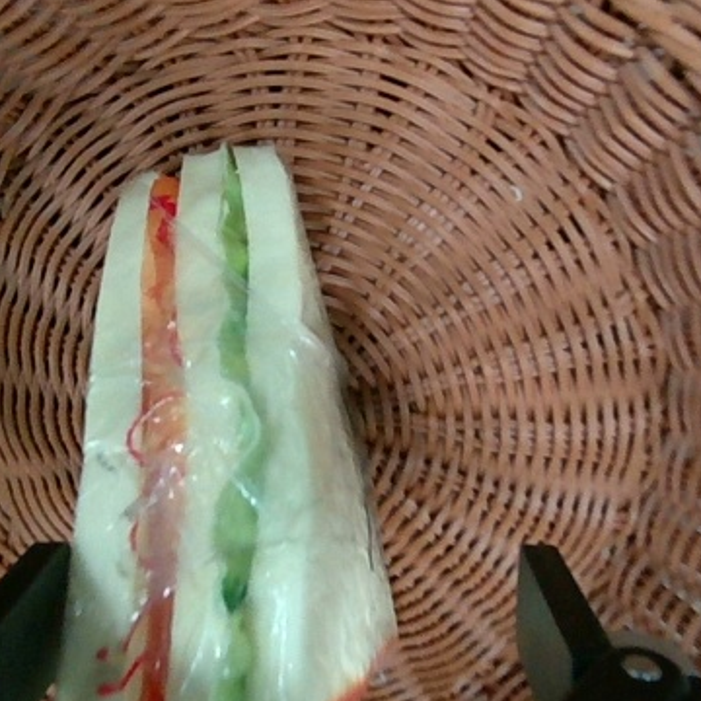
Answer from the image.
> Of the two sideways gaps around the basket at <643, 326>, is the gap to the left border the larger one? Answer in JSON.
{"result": "yes"}
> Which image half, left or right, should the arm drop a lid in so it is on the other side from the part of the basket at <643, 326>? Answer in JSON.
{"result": "left"}
